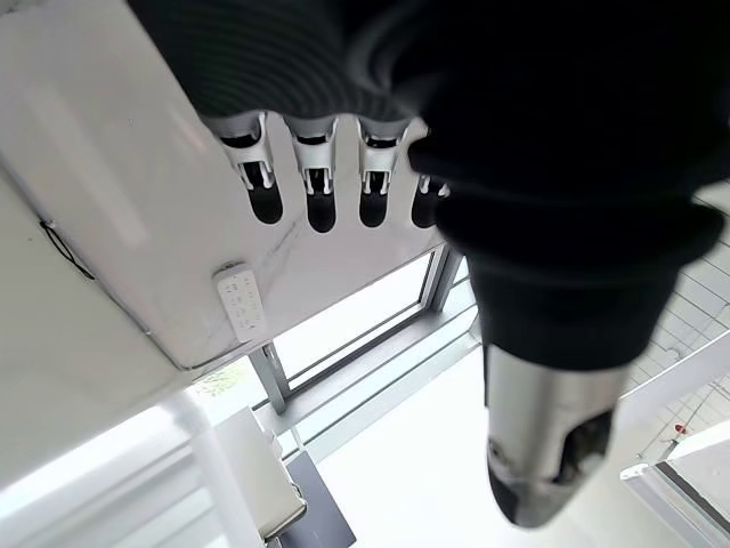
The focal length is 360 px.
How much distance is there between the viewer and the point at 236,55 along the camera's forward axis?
0.205ft

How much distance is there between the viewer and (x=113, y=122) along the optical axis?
42.3 cm

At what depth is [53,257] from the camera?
46.6cm

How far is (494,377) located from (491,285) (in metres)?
0.02

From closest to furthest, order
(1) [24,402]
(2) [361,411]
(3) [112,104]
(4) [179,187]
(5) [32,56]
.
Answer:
(5) [32,56]
(3) [112,104]
(4) [179,187]
(1) [24,402]
(2) [361,411]

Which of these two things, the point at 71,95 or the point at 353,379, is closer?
the point at 71,95

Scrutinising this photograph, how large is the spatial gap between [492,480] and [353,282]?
2.949 feet

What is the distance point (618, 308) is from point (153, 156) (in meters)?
0.56

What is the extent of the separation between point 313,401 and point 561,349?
2.37 m

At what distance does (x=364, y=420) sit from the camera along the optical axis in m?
2.31

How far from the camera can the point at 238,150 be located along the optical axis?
0.13 m

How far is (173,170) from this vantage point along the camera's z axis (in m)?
0.50

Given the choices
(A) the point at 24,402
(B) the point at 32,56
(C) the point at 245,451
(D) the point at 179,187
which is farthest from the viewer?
(C) the point at 245,451

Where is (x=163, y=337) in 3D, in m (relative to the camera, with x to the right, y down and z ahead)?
(-0.395, 0.085, 0.688)

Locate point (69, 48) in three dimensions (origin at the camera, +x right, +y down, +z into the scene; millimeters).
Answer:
(-303, -246, 358)

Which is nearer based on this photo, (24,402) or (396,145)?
(396,145)

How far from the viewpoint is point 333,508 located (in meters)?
1.21

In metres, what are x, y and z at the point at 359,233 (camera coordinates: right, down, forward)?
(-0.026, -0.141, 0.847)

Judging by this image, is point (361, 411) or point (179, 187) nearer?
point (179, 187)

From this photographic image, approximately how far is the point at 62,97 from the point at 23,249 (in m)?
0.19

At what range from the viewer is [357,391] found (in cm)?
238.8

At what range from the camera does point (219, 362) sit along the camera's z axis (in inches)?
33.34

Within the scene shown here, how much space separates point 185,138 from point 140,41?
114 millimetres
